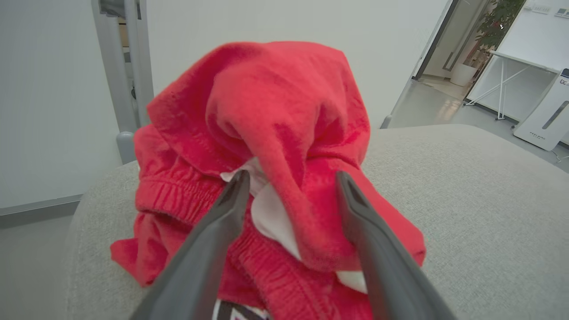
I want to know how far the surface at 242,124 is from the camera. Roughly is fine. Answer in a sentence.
The surface at 242,124 has a depth from the camera of 0.09m.
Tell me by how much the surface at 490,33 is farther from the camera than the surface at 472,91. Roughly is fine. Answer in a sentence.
The offset in depth of the surface at 490,33 relative to the surface at 472,91 is 0.41m.
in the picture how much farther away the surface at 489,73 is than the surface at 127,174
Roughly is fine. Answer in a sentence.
The front-to-back separation from the surface at 127,174 back to the surface at 489,73 is 2.14m.
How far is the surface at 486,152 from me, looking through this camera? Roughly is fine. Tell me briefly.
The surface at 486,152 is at a depth of 0.44m.
